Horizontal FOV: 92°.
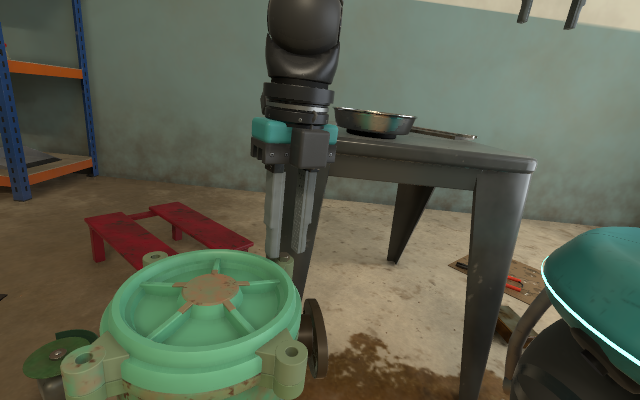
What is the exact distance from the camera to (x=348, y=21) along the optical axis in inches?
57.06

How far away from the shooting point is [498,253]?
0.524 m

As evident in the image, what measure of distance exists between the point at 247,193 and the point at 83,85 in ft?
3.081

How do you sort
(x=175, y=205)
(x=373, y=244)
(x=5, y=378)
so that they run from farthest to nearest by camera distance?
(x=373, y=244), (x=175, y=205), (x=5, y=378)

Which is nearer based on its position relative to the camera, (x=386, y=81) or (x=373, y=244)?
(x=373, y=244)

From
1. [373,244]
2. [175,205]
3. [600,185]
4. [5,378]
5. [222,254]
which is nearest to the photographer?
[222,254]

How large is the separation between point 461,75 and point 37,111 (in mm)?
2119

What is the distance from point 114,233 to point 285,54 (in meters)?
0.743

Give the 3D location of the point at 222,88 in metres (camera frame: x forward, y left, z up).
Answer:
(1.527, 0.482, 0.551)

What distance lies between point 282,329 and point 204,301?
71mm

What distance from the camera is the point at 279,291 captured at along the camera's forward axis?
0.307 meters

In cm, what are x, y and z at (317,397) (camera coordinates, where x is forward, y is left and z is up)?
(55.9, 0.5, -35.8)

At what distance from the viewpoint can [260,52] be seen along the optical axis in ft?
4.859

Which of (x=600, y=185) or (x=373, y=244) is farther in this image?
(x=600, y=185)

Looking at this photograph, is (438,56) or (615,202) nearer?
(438,56)

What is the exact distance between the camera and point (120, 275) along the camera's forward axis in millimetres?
838

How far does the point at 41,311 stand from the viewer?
2.236 feet

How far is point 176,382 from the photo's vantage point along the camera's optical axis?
0.208 meters

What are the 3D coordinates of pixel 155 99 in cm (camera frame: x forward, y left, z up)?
(153.5, 81.8, 50.0)

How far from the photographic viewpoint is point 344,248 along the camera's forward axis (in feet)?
3.772

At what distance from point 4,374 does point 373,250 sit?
3.221 ft

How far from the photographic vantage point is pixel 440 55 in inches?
59.19

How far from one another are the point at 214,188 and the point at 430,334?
1296 mm
